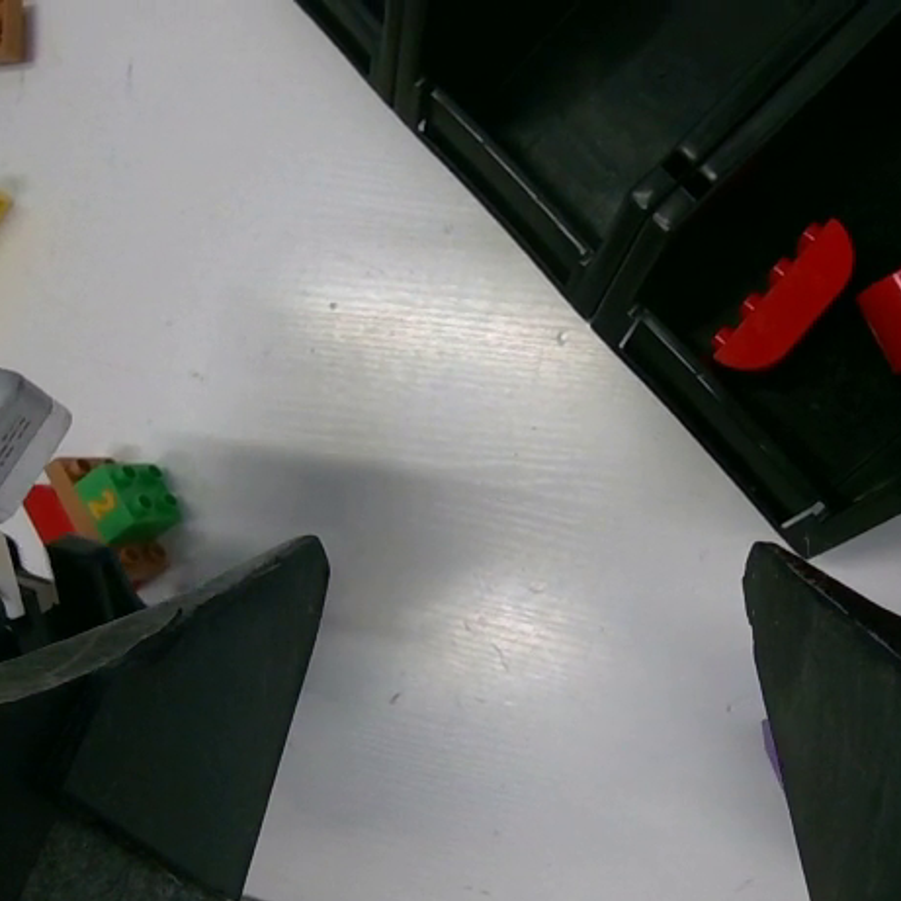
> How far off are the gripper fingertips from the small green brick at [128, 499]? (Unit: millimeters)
269
